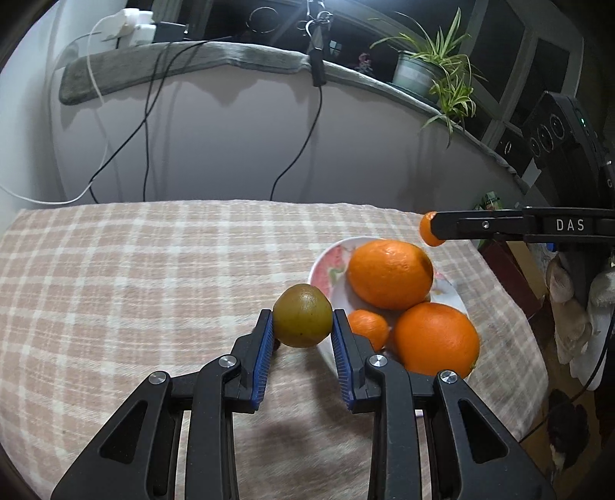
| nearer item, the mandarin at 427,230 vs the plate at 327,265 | the mandarin |
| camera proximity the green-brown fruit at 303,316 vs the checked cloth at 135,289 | the green-brown fruit |
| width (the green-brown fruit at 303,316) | 2.9 cm |
